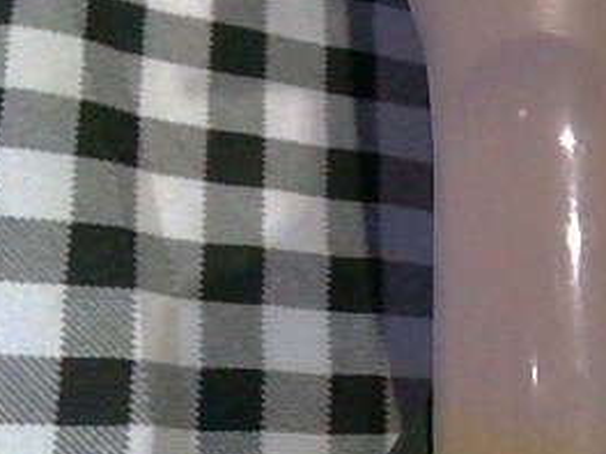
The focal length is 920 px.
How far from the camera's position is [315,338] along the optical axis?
15.3 cm

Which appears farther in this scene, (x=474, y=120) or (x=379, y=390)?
(x=379, y=390)

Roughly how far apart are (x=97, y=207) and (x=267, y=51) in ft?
0.137

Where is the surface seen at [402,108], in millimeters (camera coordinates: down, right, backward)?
(-22, 19, -171)

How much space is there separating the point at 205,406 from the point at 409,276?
0.042 metres

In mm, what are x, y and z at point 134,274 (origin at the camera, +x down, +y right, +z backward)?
(7, -25, -147)

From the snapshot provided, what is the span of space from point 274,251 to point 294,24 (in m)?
0.043

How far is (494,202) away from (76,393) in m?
0.082

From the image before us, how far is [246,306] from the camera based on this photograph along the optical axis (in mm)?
152

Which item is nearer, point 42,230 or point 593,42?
point 593,42

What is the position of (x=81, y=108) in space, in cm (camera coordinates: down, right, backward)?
(-1.9, -3.4, -15.2)

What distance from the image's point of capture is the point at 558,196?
0.077 m

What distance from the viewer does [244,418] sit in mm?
146

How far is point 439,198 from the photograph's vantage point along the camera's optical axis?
3.40 inches

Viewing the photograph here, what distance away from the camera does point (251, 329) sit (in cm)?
15.1

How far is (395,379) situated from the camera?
0.509 feet

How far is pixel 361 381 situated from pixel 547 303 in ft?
0.269

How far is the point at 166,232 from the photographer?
0.497 ft

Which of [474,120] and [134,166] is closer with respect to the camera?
[474,120]

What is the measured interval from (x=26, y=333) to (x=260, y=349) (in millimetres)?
35

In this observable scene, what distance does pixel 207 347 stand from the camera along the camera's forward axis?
0.148 metres
